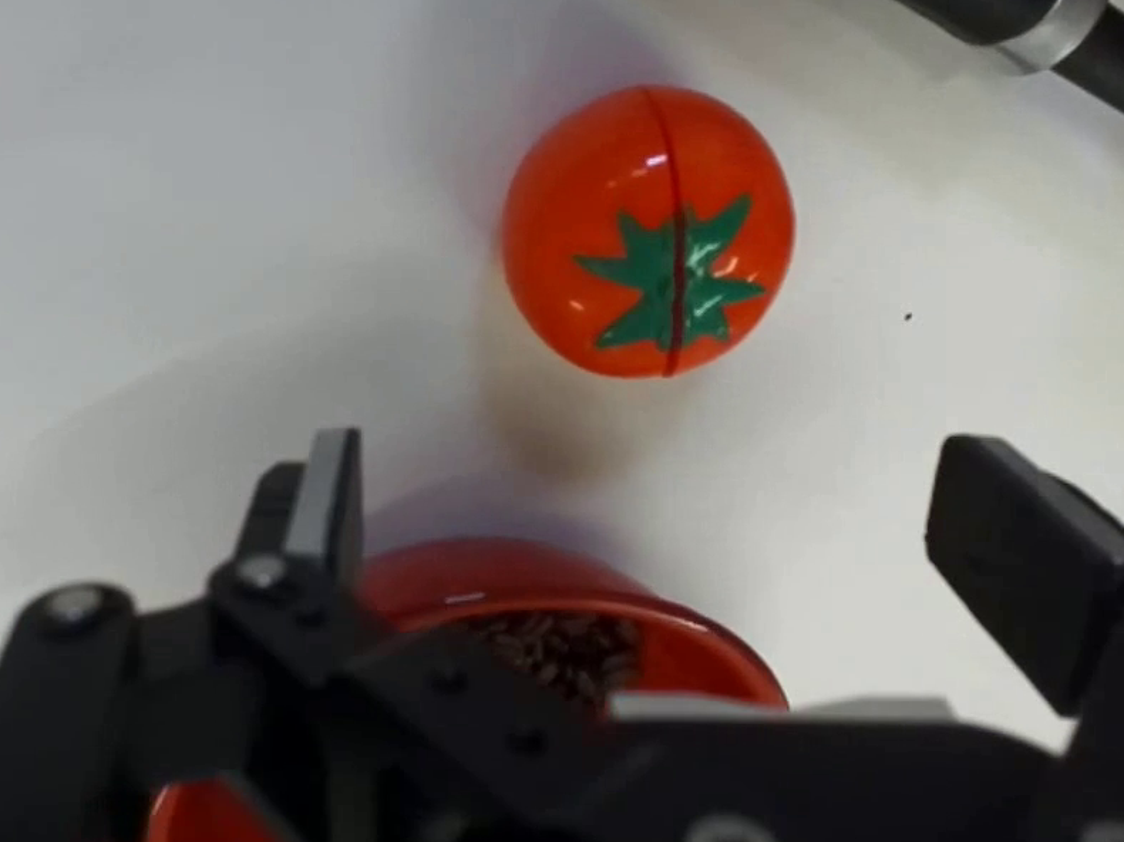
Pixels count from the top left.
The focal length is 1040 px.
1 inch: is the tomato seen at x=650, y=204 wider than that? -> yes
Which has the larger depth value, the red bowl seen at x=441, y=581 or the tomato seen at x=650, y=204? -> the red bowl
